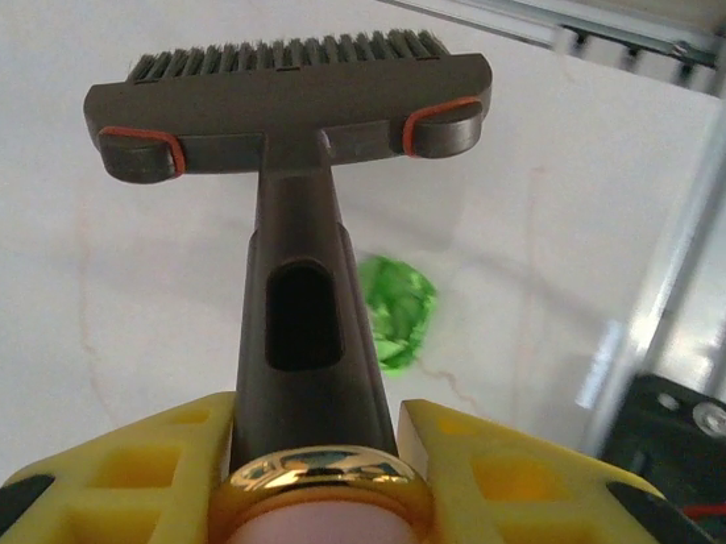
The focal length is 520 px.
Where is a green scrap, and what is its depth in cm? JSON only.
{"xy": [398, 312], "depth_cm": 28.2}
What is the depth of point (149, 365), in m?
0.316
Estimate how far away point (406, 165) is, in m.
0.301
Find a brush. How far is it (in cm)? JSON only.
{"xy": [299, 121], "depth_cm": 15.0}
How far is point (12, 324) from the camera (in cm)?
34.0
